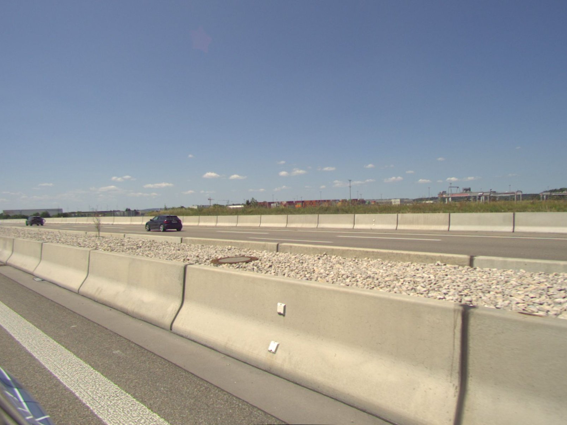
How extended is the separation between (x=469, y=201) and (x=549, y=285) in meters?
24.4

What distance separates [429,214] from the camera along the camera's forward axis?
22.9 m

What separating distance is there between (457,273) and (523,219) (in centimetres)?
1912

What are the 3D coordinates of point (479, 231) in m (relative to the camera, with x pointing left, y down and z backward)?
(-11.58, 1.09, -20.53)

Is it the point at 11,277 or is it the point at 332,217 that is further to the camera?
the point at 332,217

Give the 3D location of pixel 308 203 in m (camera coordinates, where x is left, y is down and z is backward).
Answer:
(-2.53, -0.88, -35.57)

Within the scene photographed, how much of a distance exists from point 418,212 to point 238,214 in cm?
2144

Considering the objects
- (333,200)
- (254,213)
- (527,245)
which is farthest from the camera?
(254,213)

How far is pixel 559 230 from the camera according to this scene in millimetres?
18098

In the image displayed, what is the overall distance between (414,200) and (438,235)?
8519mm

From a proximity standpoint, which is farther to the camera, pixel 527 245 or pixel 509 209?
pixel 509 209

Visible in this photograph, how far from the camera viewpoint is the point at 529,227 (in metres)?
19.0

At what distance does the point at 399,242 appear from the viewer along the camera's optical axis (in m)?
16.0

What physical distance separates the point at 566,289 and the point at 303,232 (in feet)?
73.1

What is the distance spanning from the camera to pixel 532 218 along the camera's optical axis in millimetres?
18998

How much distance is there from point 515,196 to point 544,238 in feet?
25.5

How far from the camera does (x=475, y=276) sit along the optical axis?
12.5ft

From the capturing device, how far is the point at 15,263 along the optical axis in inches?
425

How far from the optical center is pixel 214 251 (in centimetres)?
731

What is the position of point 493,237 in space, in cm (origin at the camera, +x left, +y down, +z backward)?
(-1074, 125, -1772)

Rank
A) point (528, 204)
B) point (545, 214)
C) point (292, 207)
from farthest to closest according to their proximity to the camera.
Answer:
point (292, 207) > point (528, 204) > point (545, 214)

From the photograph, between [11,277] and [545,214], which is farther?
[545,214]

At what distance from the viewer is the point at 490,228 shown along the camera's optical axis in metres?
20.3
